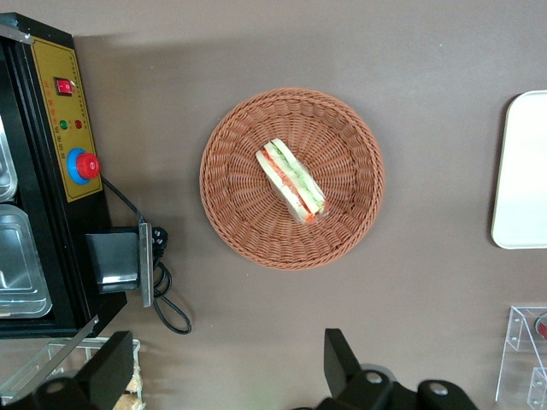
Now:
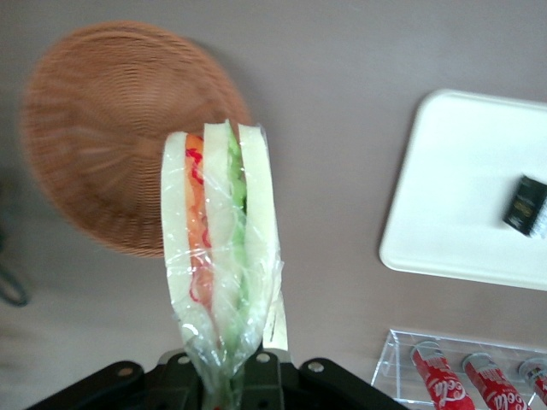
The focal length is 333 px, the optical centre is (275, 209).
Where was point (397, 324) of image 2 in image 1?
[517, 300]
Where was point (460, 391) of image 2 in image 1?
out of view
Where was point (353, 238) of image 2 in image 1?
[465, 228]
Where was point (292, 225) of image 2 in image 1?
[411, 225]
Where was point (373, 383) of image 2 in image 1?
[504, 363]
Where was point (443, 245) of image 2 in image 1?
out of view
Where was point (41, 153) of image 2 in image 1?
[213, 198]
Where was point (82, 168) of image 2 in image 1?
[238, 206]
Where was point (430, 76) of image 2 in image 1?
[511, 83]
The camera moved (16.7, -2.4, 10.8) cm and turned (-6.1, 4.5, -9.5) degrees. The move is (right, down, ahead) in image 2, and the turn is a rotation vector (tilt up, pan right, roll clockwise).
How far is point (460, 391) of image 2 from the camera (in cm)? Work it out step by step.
In image 1: out of view, so can't triangulate
Depth by eye ≈ 46.9 cm
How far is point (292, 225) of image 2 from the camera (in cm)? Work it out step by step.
In image 1: (411, 225)
Lens distortion: small
Without the rotation = (411, 225) rotated by (6.1, -4.5, 9.5) degrees = (380, 209)
Disparity in x = 380 − 292 = 88 px
Pixels from centre = 380 − 275 = 105 px
Depth = (focal length × move right − pixels from centre × move ahead) / disparity = (333 × 16.7 − 105 × 10.8) / 88 = (5561.1 − 1134) / 88 = 4427.1 / 88 = 50.3 cm
